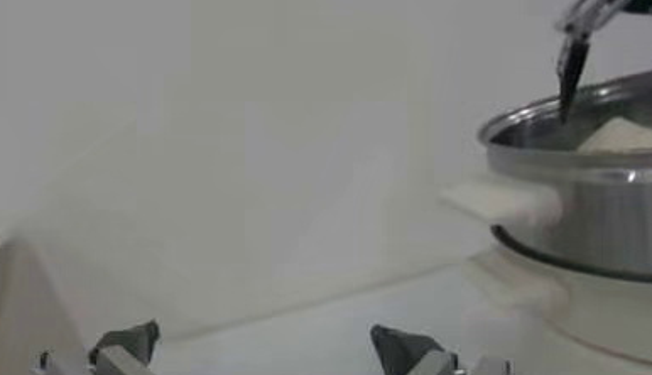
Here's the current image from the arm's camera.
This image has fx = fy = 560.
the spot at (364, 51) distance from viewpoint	69 cm.
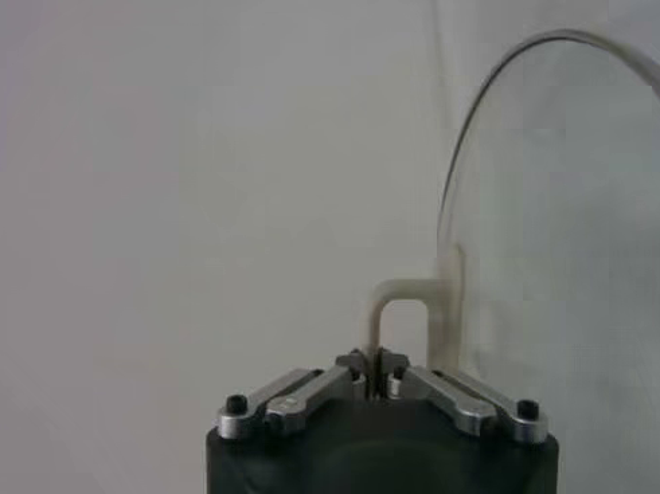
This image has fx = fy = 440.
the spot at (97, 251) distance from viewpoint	56 cm.
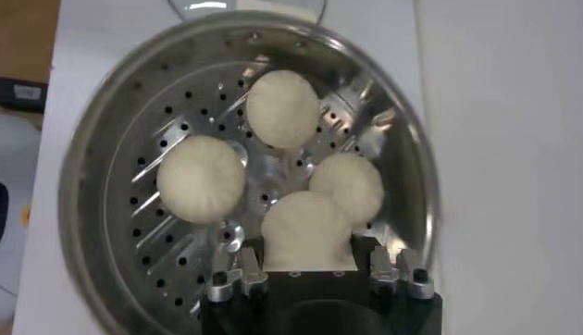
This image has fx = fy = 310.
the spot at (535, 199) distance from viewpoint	58 cm.
